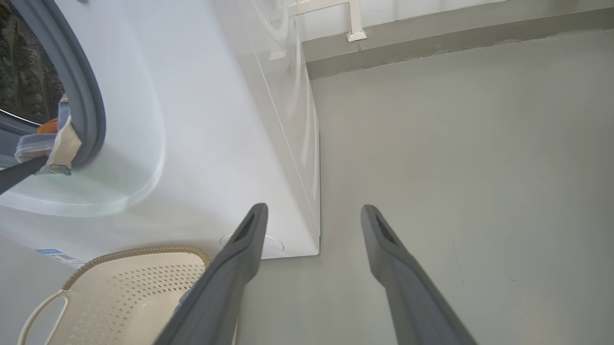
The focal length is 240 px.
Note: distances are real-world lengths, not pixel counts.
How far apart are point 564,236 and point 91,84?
0.619m

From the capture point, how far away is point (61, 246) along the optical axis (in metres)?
0.414

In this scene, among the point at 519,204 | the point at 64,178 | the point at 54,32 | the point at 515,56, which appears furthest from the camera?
the point at 515,56

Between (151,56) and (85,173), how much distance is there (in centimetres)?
23.0

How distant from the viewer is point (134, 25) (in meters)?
0.152

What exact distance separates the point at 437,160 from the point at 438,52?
46.8 cm

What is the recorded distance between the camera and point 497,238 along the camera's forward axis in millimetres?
363

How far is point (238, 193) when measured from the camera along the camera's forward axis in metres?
0.279

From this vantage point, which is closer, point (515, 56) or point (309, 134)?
point (309, 134)

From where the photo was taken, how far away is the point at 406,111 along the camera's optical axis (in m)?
0.612

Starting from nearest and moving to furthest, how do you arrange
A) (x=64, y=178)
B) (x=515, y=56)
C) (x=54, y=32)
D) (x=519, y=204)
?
(x=54, y=32) < (x=64, y=178) < (x=519, y=204) < (x=515, y=56)

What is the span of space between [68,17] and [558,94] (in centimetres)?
84.1

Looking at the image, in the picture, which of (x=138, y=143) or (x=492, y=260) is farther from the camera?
(x=492, y=260)

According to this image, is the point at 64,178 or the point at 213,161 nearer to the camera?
the point at 213,161

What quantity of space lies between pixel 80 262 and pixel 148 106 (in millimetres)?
476

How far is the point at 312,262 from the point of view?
42.3 centimetres

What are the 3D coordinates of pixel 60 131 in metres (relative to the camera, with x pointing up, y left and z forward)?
(0.041, 0.249, 0.229)

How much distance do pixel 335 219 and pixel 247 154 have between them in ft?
0.931

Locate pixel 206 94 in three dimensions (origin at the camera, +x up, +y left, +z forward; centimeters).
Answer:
(6.1, 7.9, 18.6)

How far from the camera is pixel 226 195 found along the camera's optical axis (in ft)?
0.924

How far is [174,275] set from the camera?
0.412 m

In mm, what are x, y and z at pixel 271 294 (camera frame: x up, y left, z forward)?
(-214, 60, 407)

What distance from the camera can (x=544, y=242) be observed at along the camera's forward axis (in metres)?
0.339
